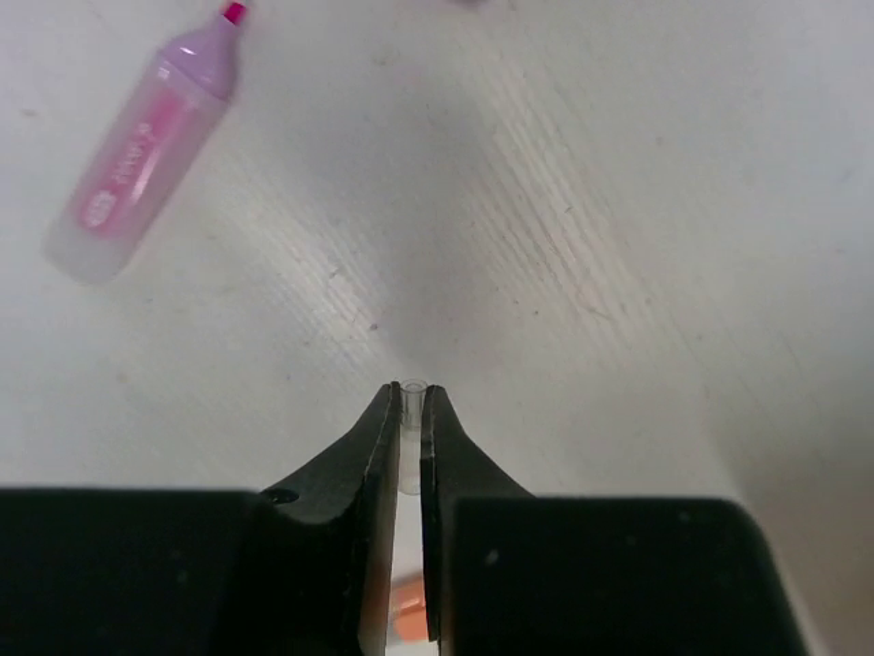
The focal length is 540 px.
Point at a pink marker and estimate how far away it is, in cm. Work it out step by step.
Position in the image: (180, 99)
Endpoints: (120, 117), (192, 161)
Apparent size = √((192 - 120)² + (161 - 117)²) = 84 px
Physical size ≈ 2.6 cm
Depth = focal length · physical size / apparent size = 540 · 2.6 / 84 = 16.7 cm
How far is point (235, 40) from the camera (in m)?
0.162
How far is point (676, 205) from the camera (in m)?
0.181
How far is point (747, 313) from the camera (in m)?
0.194
